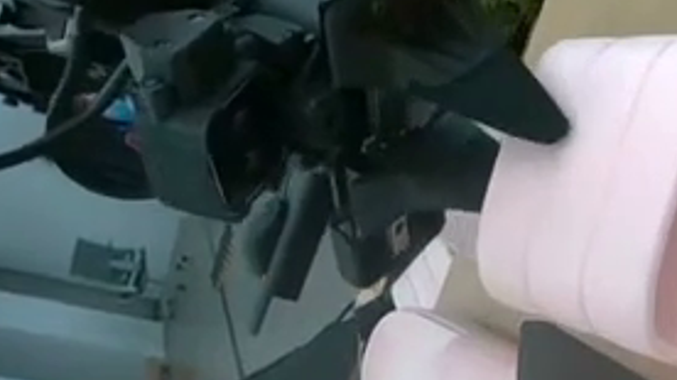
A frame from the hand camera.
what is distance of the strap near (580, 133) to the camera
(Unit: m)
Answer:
0.243 metres
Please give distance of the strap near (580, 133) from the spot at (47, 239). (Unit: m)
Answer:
5.783 metres
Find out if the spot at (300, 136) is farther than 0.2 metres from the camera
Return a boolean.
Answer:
True
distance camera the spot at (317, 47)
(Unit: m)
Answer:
0.283 metres
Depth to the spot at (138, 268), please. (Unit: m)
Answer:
5.769 metres
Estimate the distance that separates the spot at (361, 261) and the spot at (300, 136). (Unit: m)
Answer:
0.061 metres
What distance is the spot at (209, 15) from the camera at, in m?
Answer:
0.286 metres
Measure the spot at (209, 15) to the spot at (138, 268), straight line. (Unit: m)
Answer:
5.689 metres
